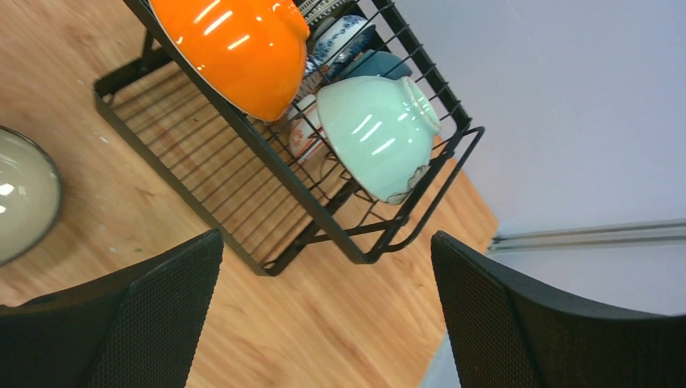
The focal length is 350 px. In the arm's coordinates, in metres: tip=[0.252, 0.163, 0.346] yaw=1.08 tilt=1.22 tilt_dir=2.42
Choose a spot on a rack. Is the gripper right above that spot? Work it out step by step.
Rack: at (273, 198)
Where the gripper would land: (184, 273)
Gap right in the picture ≈ 0.104 m
Gap up in the picture ≈ 0.108 m
Picture right, in the arm's axes = (cos(yaw), sin(yaw)) = (cos(1.08), sin(1.08)) = (0.471, 0.882)
Picture up, in the arm's axes = (-sin(yaw), cos(yaw)) = (-0.882, 0.471)
Move = gap right × picture right + gap up × picture up = 0.104 × (0.471, 0.882) + 0.108 × (-0.882, 0.471) = (-0.046, 0.143) m
New position = tip + move = (0.252, 0.163) + (-0.046, 0.143) = (0.206, 0.306) m
Length of the move = √((-0.046)² + 0.143²) = 0.150 m
Lined up (within 0.02 m)? 0.150 ≥ 0.02, so no
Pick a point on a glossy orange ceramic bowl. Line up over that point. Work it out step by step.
Glossy orange ceramic bowl: at (239, 38)
Where the gripper would land: (184, 273)
Gap right in the picture ≈ -0.034 m (measured parallel to the ground, though from here the point appears right of the landing spot)
Gap up in the picture ≈ 0.120 m
Picture right, in the arm's axes = (cos(yaw), sin(yaw)) = (cos(1.08), sin(1.08)) = (0.471, 0.882)
Picture up, in the arm's axes = (-sin(yaw), cos(yaw)) = (-0.882, 0.471)
Move = gap right × picture right + gap up × picture up = -0.034 × (0.471, 0.882) + 0.120 × (-0.882, 0.471) = (-0.122, 0.027) m
New position = tip + move = (0.252, 0.163) + (-0.122, 0.027) = (0.130, 0.190) m
Length of the move = √((-0.122)² + 0.027²) = 0.125 m
Lined up already (within 0.02 m)? 0.125 ≥ 0.02, so no
